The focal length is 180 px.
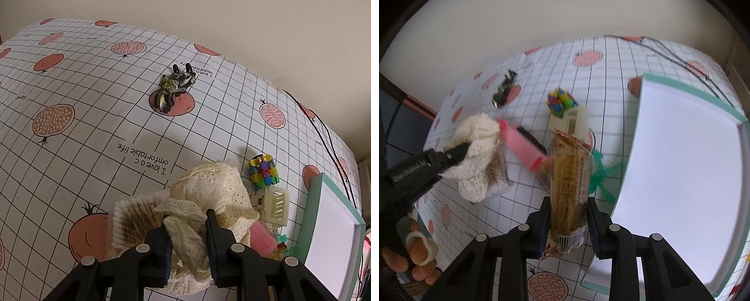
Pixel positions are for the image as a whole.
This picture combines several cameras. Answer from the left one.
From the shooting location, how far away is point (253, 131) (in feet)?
0.927

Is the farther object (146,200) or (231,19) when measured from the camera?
(231,19)

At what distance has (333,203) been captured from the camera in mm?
261

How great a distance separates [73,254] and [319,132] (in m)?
0.524

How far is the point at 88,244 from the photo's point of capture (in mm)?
150

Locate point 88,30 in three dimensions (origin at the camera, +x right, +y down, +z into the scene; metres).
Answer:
(-0.249, -0.319, 0.336)

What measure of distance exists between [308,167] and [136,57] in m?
0.395

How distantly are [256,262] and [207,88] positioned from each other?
292 mm

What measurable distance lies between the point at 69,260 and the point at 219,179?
0.584 ft

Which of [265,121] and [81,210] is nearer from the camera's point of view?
[81,210]

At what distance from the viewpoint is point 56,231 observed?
0.145m

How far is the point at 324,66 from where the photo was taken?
12.16 inches

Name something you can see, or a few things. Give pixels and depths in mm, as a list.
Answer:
- printed tablecloth (78, 155): 193 mm

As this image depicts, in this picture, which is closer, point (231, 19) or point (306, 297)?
point (306, 297)

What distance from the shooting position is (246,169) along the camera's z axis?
9.59 inches

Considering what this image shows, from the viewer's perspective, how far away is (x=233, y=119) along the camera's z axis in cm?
28.4

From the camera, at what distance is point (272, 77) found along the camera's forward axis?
1.325 ft

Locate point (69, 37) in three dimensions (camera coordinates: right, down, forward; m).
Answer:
(-0.286, -0.295, 0.313)
